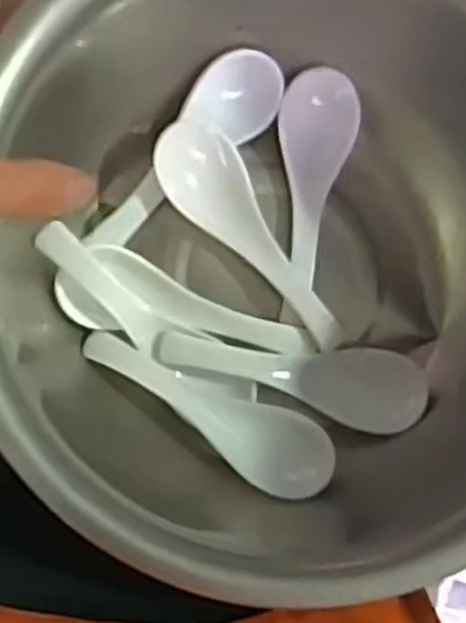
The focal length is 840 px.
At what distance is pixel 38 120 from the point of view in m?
0.317

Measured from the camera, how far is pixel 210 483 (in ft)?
1.182

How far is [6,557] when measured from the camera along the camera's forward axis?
32.1 cm

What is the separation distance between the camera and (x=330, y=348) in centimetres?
37.8

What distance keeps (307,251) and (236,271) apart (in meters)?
0.034

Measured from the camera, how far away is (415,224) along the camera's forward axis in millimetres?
392

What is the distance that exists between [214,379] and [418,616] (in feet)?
0.440

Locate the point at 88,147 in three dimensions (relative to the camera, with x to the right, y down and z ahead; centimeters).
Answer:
(-6.3, -7.1, 36.7)

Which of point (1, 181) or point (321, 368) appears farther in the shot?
point (321, 368)

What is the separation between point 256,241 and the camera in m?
0.375

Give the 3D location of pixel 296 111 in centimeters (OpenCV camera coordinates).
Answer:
(2.8, -8.9, 38.4)

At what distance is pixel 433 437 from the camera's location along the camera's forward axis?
36.9 cm

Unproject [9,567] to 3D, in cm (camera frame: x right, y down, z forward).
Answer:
(-8.7, 10.0, 31.8)

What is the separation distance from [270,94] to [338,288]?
0.093m

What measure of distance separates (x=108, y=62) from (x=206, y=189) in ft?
0.215

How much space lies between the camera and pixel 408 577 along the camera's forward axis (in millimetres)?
293

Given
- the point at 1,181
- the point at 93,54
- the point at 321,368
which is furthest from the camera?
the point at 321,368

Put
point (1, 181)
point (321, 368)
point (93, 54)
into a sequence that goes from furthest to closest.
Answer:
point (321, 368) → point (93, 54) → point (1, 181)

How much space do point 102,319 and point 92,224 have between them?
0.045 meters

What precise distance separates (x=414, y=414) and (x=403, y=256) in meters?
0.075

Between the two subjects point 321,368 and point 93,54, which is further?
point 321,368

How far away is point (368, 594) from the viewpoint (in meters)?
0.291
